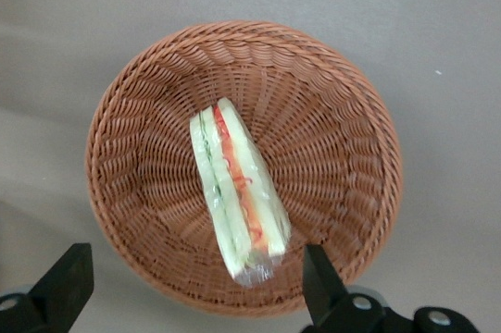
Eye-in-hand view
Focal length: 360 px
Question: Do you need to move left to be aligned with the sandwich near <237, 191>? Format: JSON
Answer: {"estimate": false}

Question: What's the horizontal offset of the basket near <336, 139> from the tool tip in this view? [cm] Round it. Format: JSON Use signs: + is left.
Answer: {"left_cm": -12}

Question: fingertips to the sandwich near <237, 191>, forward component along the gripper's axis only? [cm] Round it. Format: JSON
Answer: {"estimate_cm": 13}

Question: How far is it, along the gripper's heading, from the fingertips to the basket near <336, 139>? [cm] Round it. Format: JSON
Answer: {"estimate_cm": 19}

